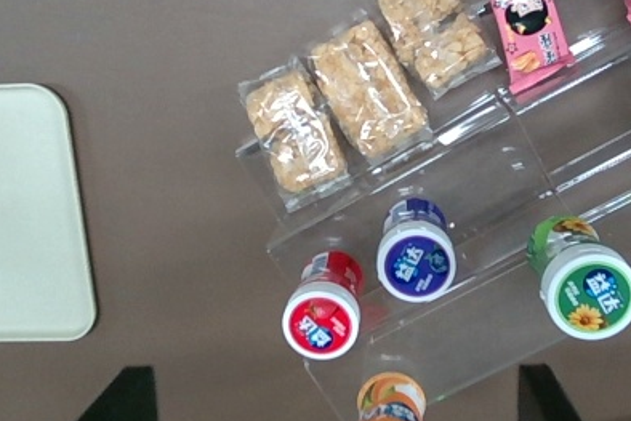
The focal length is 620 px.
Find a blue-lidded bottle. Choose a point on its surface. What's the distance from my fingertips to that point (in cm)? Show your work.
Where the fingertips would meet: pixel (343, 371), depth: about 15.5 cm
Blue-lidded bottle: pixel (417, 256), depth: about 42.8 cm
Ahead = object depth - fingertip depth = 42.8 - 15.5 = 27.3 cm
Right of the fingertips: about 3.4 cm
Down from the fingertips: about 1.4 cm
Total distance = sqrt(ahead^2 + right^2 + down^2) = sqrt(27.3^2 + 3.4^2 + 1.4^2) = 27.5 cm
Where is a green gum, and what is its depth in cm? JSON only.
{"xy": [588, 285], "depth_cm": 35.9}
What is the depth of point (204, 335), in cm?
63.4
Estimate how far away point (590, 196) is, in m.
0.579
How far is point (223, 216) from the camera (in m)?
0.606
